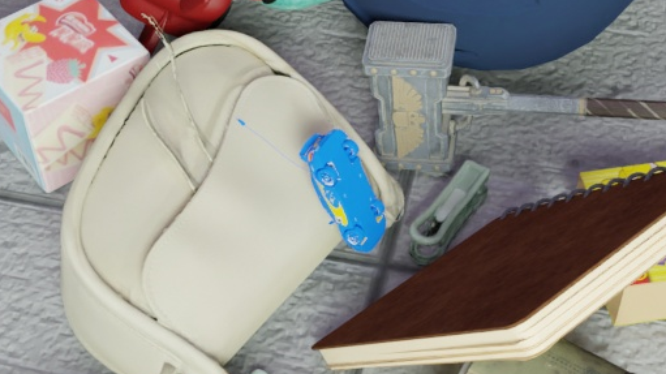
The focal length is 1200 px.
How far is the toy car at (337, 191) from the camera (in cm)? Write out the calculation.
Endpoints: (312, 133), (373, 250)
True size ~ 7.6 cm
Apparent size = sqrt((373 - 312)**2 + (250 - 133)**2) = 132 px
Depth = focal length * true size / apparent size = 1200 * 7.6 / 132 = 69.1 cm
